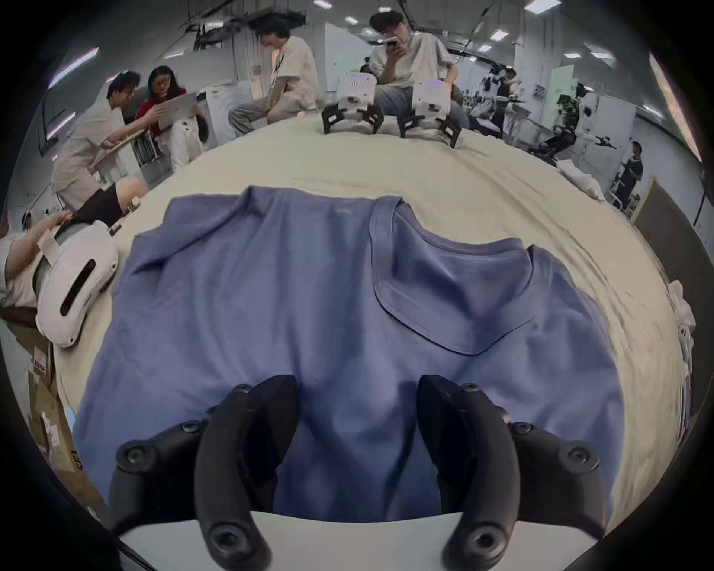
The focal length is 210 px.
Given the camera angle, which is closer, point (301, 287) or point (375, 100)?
point (301, 287)

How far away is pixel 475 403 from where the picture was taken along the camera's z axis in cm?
6.6

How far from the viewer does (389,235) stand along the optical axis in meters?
0.134

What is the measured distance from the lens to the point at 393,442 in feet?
0.265

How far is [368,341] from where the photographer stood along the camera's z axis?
0.103 meters

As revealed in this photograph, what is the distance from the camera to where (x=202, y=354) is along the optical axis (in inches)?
3.87

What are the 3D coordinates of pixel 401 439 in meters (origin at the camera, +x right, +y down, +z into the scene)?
(0.021, 0.073, 0.082)

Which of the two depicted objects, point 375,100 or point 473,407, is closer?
point 473,407

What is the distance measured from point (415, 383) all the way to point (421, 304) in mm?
45

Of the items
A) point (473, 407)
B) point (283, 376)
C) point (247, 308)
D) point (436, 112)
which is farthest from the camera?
point (436, 112)

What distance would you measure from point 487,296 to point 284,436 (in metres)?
0.138

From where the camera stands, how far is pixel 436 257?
12.7cm

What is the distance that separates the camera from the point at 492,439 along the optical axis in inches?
1.86

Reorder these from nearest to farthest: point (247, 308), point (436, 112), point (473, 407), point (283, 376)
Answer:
point (473, 407)
point (283, 376)
point (247, 308)
point (436, 112)

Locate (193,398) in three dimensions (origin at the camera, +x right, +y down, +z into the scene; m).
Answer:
(-0.092, 0.063, 0.083)

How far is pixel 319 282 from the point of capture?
12.6 centimetres

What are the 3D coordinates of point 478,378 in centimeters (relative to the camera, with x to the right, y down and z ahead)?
(6.5, 4.9, 9.4)

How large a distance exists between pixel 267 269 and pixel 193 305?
5.9 centimetres

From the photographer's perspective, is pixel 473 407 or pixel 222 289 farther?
pixel 222 289

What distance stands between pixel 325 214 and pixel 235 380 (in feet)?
0.422

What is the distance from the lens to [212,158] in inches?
14.43

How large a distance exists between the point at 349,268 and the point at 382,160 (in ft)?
0.771

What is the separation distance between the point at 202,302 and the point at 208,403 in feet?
0.215
